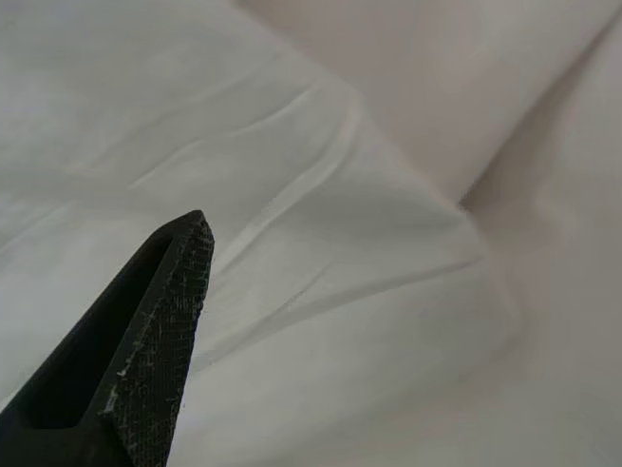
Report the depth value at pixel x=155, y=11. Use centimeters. 11.5 cm
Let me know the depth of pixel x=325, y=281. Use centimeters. 15.0 cm
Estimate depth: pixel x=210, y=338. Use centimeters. 16.7 cm
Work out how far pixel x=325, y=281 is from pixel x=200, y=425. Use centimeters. 6.0 cm
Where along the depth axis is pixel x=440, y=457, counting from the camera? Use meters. 0.177 m
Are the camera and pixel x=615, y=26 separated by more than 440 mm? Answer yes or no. no
